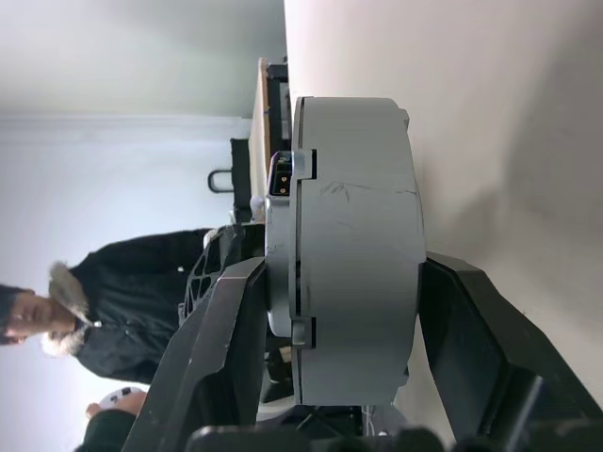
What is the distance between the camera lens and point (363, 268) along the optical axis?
0.085m

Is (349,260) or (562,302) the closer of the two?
(349,260)

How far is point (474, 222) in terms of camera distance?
0.515 ft

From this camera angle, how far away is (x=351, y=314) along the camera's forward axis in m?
0.086

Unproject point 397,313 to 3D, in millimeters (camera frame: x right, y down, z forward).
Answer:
(23, 20, 85)

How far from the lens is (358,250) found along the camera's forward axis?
0.278 feet

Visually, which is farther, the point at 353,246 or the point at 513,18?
the point at 513,18

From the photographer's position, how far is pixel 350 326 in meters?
0.087

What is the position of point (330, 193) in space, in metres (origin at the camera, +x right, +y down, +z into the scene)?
(0.008, -0.008, 0.089)

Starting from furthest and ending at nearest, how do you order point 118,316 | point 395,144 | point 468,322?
1. point 118,316
2. point 395,144
3. point 468,322

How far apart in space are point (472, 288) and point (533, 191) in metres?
0.073

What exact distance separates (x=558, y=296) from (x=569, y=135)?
0.051 metres

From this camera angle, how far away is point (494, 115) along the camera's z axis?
5.58 inches

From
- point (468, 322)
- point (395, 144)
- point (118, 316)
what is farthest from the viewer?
point (118, 316)

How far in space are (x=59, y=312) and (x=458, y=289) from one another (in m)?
1.222

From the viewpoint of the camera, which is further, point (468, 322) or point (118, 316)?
point (118, 316)

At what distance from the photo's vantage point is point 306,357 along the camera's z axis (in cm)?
9.2

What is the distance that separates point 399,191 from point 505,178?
7.4 centimetres

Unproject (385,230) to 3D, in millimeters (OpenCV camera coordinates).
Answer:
(20, 1, 85)

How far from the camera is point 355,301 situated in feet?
0.281

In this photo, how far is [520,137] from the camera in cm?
13.1

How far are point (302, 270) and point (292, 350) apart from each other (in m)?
0.021
